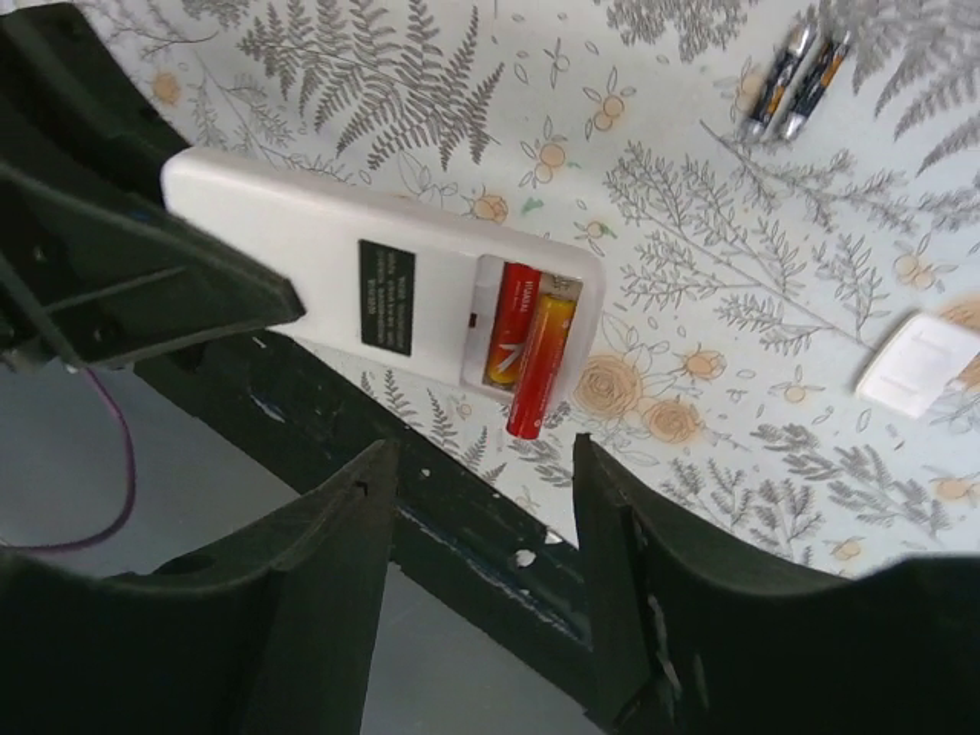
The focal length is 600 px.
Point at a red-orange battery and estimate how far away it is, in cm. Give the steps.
Location: (553, 320)
Endpoints: (521, 362), (558, 372)
Size in the image = sqrt((558 - 521)**2 + (372 - 362)**2) = 38 px
True size ~ 1.1 cm
Depth = focal length * true size / size in the image = 600 * 1.1 / 38 = 17.4 cm
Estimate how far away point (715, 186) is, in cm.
28.0
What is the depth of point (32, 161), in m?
0.167
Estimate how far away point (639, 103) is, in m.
0.277
